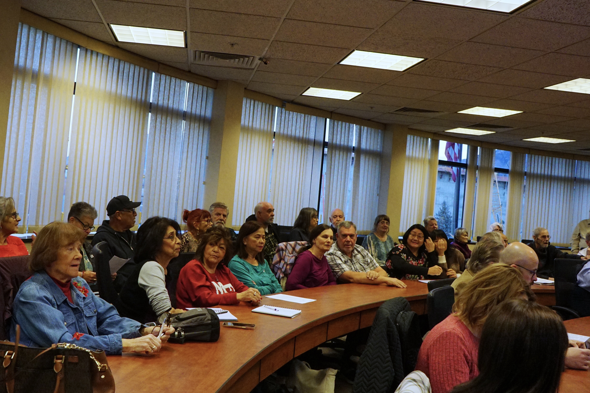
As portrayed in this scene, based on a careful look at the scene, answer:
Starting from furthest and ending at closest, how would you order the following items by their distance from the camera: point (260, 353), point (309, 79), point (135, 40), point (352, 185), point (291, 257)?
point (352, 185), point (309, 79), point (135, 40), point (291, 257), point (260, 353)

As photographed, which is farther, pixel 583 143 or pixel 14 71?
pixel 583 143

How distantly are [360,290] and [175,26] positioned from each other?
3.10 metres

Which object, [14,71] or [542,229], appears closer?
[14,71]

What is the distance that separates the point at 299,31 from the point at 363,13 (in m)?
0.79

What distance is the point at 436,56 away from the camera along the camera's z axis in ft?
16.7

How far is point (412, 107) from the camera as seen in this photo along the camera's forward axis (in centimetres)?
783

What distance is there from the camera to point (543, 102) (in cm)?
669

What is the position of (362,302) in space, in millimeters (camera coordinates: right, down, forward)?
(499, 782, 3555)

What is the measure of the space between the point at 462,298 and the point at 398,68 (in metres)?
4.20

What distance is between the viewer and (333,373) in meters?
2.94

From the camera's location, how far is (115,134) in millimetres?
5941

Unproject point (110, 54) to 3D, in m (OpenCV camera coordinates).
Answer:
(-2.17, -1.66, 5.65)

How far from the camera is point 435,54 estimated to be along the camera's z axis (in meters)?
5.04

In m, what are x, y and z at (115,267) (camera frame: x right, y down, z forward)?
(-1.41, 0.56, 3.78)

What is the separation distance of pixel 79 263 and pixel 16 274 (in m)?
0.30

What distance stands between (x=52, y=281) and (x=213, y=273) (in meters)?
1.43

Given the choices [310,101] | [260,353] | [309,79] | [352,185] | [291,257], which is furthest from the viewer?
[352,185]

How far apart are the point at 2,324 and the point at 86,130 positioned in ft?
13.3

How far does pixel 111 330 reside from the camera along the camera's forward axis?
221 cm

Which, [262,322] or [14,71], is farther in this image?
[14,71]

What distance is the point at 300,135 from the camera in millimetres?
8625

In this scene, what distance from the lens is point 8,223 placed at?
389 cm
